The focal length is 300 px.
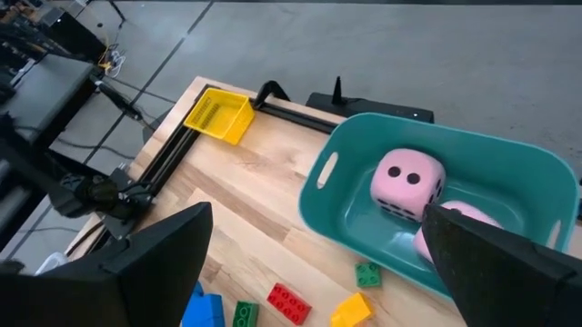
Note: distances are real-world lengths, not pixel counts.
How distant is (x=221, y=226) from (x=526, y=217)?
50.0 centimetres

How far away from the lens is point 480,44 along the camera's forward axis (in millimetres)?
1543

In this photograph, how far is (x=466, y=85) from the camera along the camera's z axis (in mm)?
1470

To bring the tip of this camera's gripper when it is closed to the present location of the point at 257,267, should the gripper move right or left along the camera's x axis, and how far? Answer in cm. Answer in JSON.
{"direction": "left", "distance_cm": 6.9}

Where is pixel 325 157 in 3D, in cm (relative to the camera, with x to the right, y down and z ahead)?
(5.0, -1.0, 43.4)

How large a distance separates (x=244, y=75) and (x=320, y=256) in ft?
6.61

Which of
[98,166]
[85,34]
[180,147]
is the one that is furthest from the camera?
[85,34]

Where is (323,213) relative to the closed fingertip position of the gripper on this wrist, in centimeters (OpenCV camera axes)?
(3.8, 5.5, 34.1)

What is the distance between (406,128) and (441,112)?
1.23 metres

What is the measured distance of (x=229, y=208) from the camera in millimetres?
611

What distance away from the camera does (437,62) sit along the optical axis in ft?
5.26

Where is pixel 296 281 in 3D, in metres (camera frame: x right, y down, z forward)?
(0.008, 0.190, 0.481)

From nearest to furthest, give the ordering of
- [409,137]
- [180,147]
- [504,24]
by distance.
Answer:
[409,137] → [180,147] → [504,24]

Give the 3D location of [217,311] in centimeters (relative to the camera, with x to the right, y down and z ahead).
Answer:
(-12.3, 24.6, 49.3)

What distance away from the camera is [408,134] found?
414 millimetres

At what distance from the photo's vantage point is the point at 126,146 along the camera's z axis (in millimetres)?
2369

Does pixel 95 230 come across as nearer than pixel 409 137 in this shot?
No

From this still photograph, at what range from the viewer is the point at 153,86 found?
9.150 ft

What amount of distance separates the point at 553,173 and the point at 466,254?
32.2 centimetres

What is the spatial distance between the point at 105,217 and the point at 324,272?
0.58 meters

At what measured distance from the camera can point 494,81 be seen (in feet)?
4.66

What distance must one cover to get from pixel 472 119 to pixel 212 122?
4.041 ft

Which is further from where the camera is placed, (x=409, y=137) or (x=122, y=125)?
(x=122, y=125)

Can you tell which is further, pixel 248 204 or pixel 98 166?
pixel 98 166

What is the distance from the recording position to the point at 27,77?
112.7 centimetres

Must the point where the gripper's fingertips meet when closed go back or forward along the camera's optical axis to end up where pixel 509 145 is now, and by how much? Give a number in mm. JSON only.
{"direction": "forward", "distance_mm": 222}

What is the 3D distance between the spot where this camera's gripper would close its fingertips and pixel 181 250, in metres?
0.05
